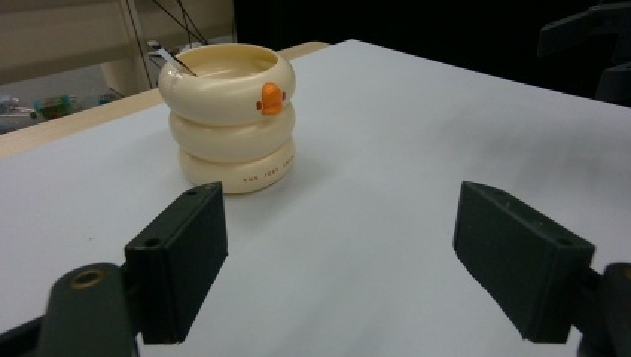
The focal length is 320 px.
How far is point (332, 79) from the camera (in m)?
0.477
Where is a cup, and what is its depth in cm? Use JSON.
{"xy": [232, 113], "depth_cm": 21.9}
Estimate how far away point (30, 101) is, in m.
1.631
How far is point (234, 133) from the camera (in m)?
0.232
